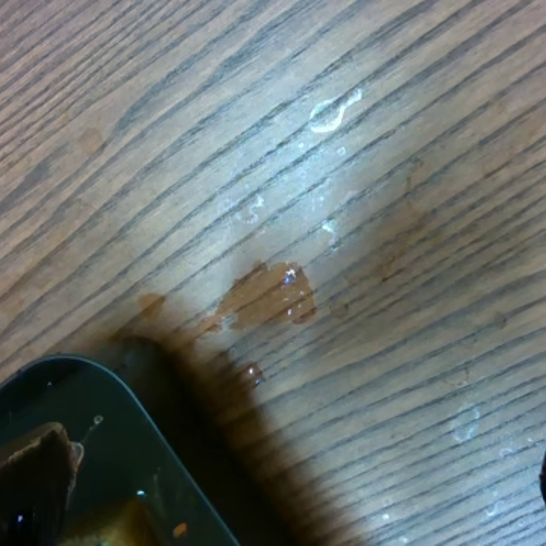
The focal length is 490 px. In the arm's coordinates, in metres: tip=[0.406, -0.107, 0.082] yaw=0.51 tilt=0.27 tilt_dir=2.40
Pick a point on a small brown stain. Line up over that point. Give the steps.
Small brown stain: at (267, 298)
Where the gripper would land: (326, 323)
Error right in the image ≈ -0.022 m
Error up in the image ≈ 0.009 m
Image right, in the arm's axes = (cos(yaw), sin(yaw)) = (cos(0.51), sin(0.51)) = (0.873, 0.488)
Image up, in the arm's axes = (-sin(yaw), cos(yaw)) = (-0.488, 0.873)
Move = error right · image right + error up · image up = -0.022 · (0.873, 0.488) + 0.009 · (-0.488, 0.873) = (-0.024, -0.003) m
New position = tip + move = (0.406, -0.107) + (-0.024, -0.003) = (0.382, -0.110) m
Length of the move = √((-0.024)² + (-0.003)²) = 0.024 m
Lined up to begin with (within 0.02 m)? 0.024 ≥ 0.02, so no
